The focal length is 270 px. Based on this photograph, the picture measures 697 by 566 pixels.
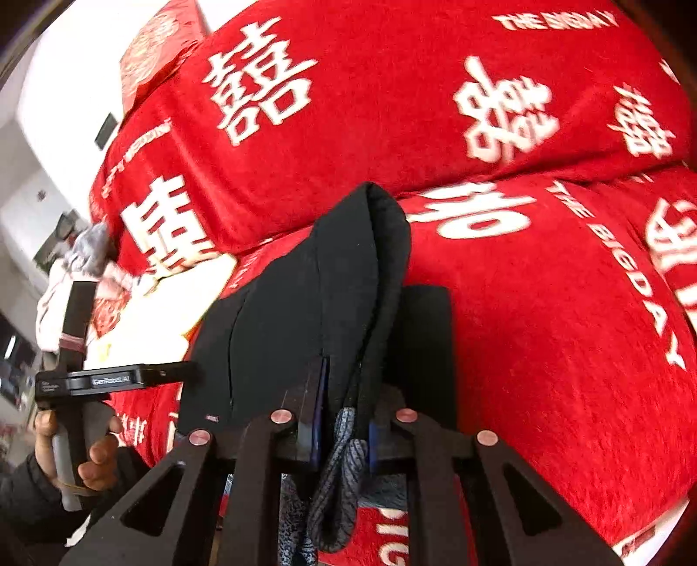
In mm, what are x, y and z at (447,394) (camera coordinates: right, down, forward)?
(70, 65, 161)

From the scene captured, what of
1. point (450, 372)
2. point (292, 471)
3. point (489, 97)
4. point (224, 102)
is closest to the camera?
point (292, 471)

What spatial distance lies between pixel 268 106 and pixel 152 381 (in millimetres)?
473

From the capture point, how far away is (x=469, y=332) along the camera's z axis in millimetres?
210

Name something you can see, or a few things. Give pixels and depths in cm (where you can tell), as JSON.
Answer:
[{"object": "black pants", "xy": [304, 300]}, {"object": "grey knitted waistband", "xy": [343, 469], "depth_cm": 7.4}, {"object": "red sofa cover", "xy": [566, 327], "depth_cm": 16.5}]

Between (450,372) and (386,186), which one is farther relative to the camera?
(386,186)

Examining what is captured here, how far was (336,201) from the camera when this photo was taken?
1.553 feet

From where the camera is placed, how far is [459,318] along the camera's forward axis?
0.224 meters

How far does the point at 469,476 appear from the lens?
2.31 inches

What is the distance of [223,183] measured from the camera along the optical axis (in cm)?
50.7

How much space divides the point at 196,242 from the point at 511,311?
2.344ft

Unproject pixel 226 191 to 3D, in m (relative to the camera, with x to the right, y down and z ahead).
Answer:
(-0.254, -0.230, 0.517)

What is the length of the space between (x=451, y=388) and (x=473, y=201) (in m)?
0.303

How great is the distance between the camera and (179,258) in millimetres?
682

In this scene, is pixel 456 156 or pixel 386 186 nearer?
pixel 456 156

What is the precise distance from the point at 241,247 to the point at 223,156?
226mm

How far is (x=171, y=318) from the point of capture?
0.540 m

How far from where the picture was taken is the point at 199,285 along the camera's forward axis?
1.897 feet
